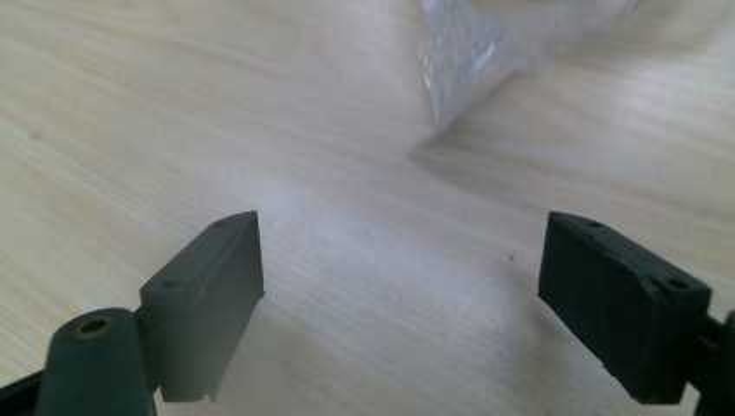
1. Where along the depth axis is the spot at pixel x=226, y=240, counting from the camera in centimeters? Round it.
8 centimetres.
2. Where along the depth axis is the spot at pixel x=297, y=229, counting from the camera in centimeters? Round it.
13 centimetres.
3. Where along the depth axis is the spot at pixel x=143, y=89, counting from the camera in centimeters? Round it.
18 centimetres.
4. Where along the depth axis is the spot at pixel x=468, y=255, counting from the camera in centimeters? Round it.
12 centimetres.
